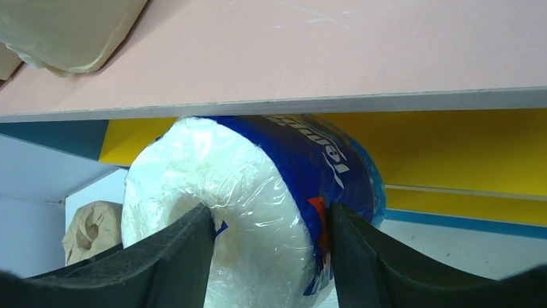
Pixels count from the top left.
jaw tips to the pink top board near x=387, y=39 forward along the tool axis (cm)	0.8
required lateral move for the pink top board near x=387, y=39	right
the blue-and-white Tempo paper towel roll near x=261, y=213 separation from fingertips (cm)	2.5
